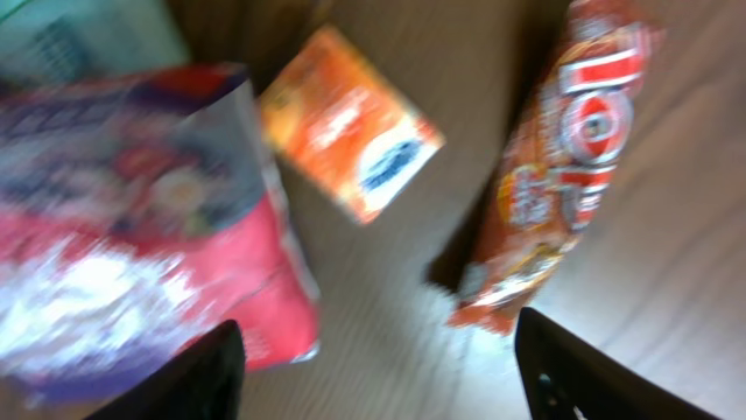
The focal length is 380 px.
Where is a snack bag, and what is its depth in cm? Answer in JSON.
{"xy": [347, 132], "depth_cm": 16.5}
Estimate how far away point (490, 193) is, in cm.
20.6
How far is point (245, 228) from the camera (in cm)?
12.4
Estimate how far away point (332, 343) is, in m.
0.221
